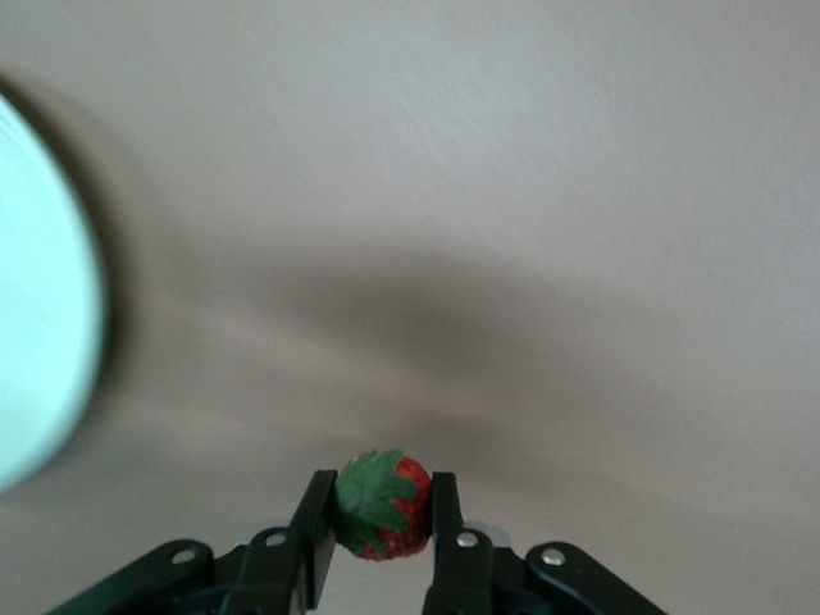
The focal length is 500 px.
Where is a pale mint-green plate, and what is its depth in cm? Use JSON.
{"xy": [53, 288], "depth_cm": 20.5}
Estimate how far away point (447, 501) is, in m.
0.140
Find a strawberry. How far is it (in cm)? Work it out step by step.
Location: (382, 487)
Endpoints: (381, 559), (383, 453)
Span in the image = √((383 − 381)² + (559 − 453)²) = 106 px
Real span ≈ 2.8 cm
Depth = focal length × real span / span in the image = 500 × 2.8 / 106 = 13.2 cm
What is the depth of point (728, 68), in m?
0.181
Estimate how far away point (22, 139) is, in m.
0.186
